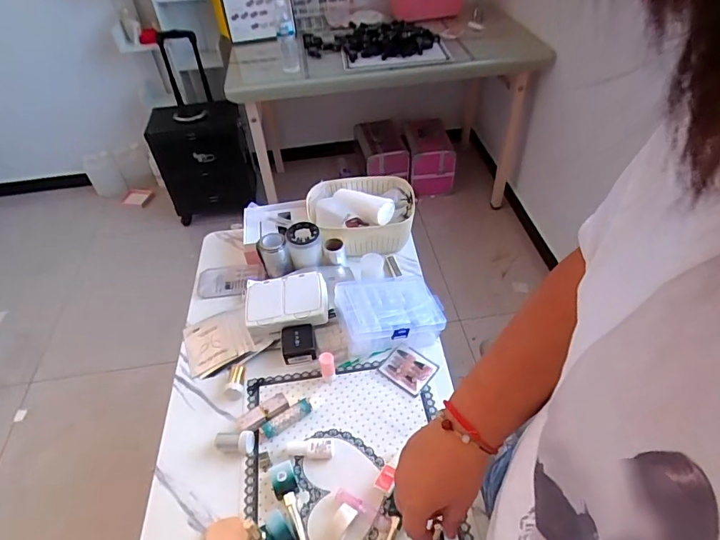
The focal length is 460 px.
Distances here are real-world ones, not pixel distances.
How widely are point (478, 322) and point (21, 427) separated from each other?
1.636m

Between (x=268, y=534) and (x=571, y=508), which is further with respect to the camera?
(x=268, y=534)

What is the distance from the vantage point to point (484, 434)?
1.424 feet

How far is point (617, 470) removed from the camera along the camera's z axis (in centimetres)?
22.1

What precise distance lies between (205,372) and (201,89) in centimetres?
180.1

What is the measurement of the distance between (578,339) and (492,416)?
0.169 m

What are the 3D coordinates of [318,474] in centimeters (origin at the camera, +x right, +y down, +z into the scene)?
(-5.7, 28.0, 62.5)

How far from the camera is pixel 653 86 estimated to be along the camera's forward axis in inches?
65.30

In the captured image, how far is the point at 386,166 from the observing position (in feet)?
6.971

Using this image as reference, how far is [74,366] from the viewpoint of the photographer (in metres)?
1.650

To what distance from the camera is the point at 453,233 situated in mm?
2021

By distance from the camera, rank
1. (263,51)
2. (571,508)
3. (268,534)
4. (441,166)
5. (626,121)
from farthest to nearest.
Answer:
1. (441,166)
2. (263,51)
3. (626,121)
4. (268,534)
5. (571,508)

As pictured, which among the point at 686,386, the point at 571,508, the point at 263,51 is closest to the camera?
the point at 686,386

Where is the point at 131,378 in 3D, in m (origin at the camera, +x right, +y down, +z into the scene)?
(-0.850, 0.402, 1.693)

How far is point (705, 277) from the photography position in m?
0.216

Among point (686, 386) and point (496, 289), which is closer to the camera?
point (686, 386)

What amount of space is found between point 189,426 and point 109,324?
127.1 centimetres

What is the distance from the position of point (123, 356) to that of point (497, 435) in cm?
162.5

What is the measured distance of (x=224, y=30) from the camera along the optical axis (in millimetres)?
2065

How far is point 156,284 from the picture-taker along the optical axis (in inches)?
73.83

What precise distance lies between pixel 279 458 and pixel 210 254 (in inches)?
18.21

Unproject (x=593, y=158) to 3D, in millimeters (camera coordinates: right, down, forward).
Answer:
(929, -441, 1811)
